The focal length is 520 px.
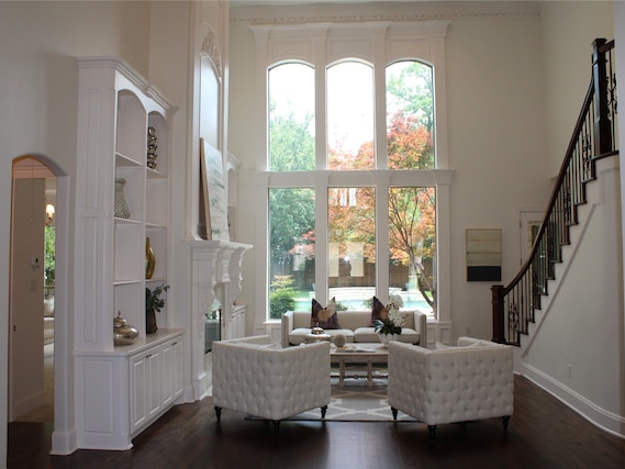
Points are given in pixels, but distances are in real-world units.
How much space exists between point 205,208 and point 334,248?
3472 mm

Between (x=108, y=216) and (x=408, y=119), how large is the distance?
6.30m

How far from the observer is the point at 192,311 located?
5.94 metres

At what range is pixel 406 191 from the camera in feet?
30.5

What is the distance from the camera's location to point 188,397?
5.89m

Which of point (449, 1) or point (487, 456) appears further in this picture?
point (449, 1)

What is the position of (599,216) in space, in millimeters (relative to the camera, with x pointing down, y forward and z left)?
(-170, 5062, -2782)

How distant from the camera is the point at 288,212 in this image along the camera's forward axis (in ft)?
31.0

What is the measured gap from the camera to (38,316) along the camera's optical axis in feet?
18.3

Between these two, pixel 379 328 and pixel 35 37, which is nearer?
pixel 35 37

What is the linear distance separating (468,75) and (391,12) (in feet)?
5.86

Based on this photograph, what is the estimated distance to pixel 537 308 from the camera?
6.67m

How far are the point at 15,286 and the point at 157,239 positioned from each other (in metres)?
1.47

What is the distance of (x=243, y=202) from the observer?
938 centimetres

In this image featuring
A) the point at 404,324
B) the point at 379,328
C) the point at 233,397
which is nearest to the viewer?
the point at 233,397

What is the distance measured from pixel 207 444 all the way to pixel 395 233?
561cm

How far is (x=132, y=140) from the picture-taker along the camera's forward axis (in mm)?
5240

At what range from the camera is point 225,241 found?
6.77 m

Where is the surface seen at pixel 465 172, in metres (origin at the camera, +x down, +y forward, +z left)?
(-1.08, 9.21, -2.69)

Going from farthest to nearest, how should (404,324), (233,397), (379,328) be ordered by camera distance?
(404,324) → (379,328) → (233,397)

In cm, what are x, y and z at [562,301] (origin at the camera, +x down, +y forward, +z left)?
(76, 592, -284)

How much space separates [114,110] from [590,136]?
4.72 metres

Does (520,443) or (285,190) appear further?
(285,190)
